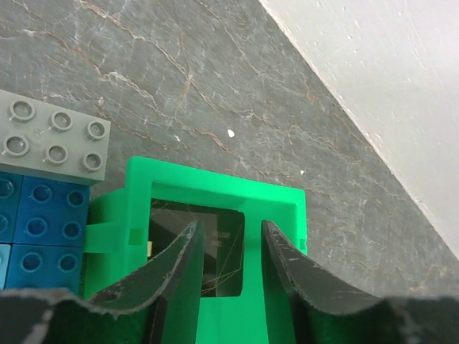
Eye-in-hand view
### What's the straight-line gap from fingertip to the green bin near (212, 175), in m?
From the end effector fingertips to the green bin near (212, 175) it is 0.038 m.

